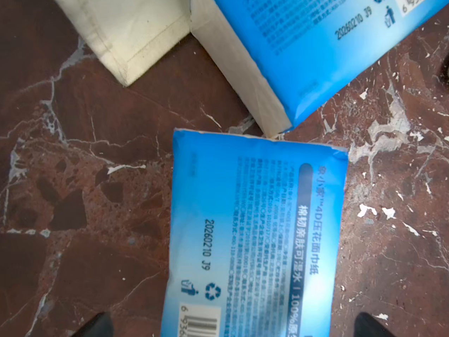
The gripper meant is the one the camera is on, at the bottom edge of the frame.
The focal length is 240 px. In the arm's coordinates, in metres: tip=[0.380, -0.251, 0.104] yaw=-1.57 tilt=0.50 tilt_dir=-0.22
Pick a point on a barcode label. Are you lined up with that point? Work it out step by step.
Barcode label: pixel (198, 318)
Where the gripper would land: (231, 301)
Gap right in the picture ≈ -0.016 m
Gap up in the picture ≈ -0.007 m
Picture right, in the arm's axes = (cos(yaw), sin(yaw)) = (cos(-1.57), sin(-1.57)) = (0.001, -1.000)
Picture up, in the arm's axes = (-sin(yaw), cos(yaw)) = (1.000, 0.001)
Move = gap right × picture right + gap up × picture up = -0.016 × (0.001, -1.000) + (-0.007) × (1.000, 0.001) = (-0.007, 0.016) m
Goal = tip + move = (0.380, -0.251) + (-0.007, 0.016) = (0.373, -0.235) m
Length of the move = √((-0.007)² + 0.016²) = 0.017 m
Lined up (within 0.02 m)? 0.017 < 0.02, so yes
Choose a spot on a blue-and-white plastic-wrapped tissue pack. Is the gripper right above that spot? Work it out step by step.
Blue-and-white plastic-wrapped tissue pack: pixel (257, 192)
Where the gripper would land: (231, 301)
Gap right in the picture ≈ 0.013 m
Gap up in the picture ≈ 0.050 m
Picture right, in the arm's axes = (cos(yaw), sin(yaw)) = (cos(-1.57), sin(-1.57)) = (0.001, -1.000)
Picture up, in the arm's axes = (-sin(yaw), cos(yaw)) = (1.000, 0.001)
Move = gap right × picture right + gap up × picture up = 0.013 × (0.001, -1.000) + 0.050 × (1.000, 0.001) = (0.050, -0.013) m
Goal = tip + move = (0.380, -0.251) + (0.050, -0.013) = (0.430, -0.264) m
Length of the move = √(0.050² + (-0.013)²) = 0.052 m
Lined up (within 0.02 m)? 0.052 ≥ 0.02, so no
